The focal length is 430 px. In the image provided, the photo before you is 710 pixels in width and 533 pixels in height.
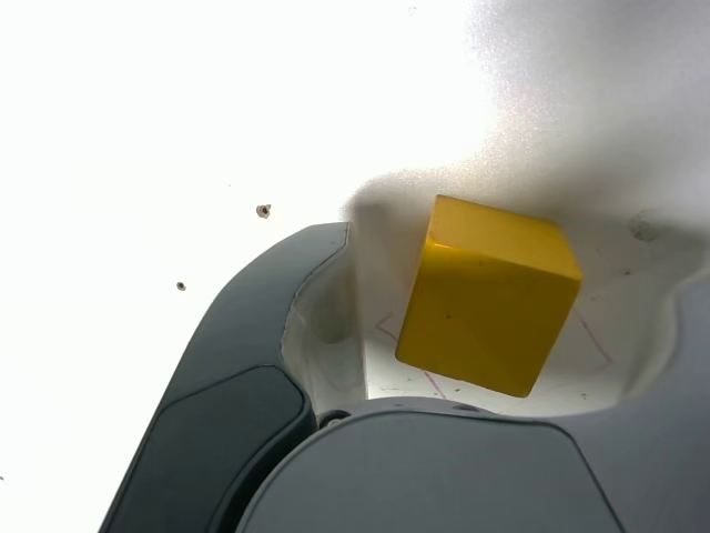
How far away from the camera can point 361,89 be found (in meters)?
0.136

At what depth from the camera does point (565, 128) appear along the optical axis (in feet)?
0.413

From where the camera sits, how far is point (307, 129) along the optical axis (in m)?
0.146

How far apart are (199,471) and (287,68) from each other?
0.397 ft

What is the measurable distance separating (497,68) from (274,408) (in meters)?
0.111

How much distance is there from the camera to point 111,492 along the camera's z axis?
28.4 cm

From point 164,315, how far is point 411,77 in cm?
15.0

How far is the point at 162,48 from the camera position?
146 millimetres

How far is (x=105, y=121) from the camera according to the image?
164mm

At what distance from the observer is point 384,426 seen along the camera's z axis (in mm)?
61

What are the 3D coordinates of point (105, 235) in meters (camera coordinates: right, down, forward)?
(-0.108, -0.014, 0.189)

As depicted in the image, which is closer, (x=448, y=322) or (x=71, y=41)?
(x=448, y=322)

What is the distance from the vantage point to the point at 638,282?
14.0 centimetres

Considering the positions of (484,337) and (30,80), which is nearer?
(484,337)

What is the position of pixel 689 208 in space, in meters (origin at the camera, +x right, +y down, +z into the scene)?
(0.100, -0.017, 0.127)

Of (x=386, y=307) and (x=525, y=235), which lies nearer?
(x=525, y=235)

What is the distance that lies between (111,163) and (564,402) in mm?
201

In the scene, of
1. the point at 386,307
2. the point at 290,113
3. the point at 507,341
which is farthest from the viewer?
the point at 386,307

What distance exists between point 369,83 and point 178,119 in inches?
2.83

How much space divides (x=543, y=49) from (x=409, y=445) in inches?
4.47

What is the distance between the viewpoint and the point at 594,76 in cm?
11.9

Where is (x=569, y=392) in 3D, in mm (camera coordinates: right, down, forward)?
(83, 48, 164)

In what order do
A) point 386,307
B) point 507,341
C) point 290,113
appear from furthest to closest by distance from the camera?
point 386,307
point 290,113
point 507,341
